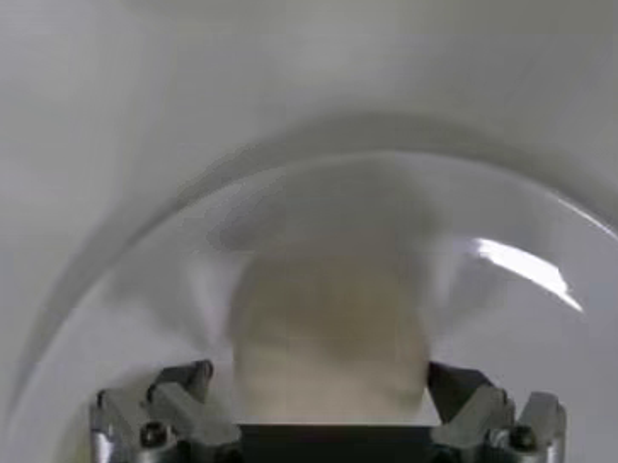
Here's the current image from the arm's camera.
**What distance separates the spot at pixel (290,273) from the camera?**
Roughly 233 mm

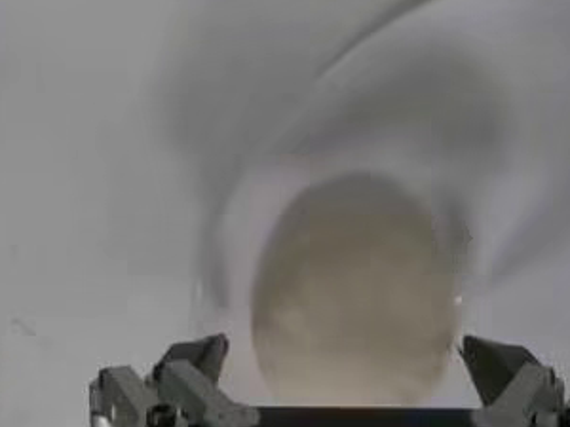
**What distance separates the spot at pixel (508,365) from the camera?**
Roughly 194 mm

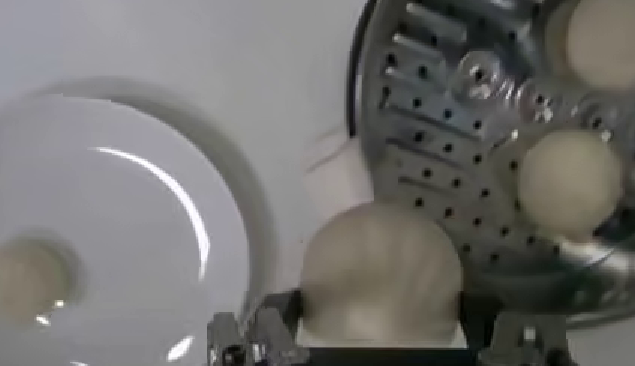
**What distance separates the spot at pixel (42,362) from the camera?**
Roughly 548 mm

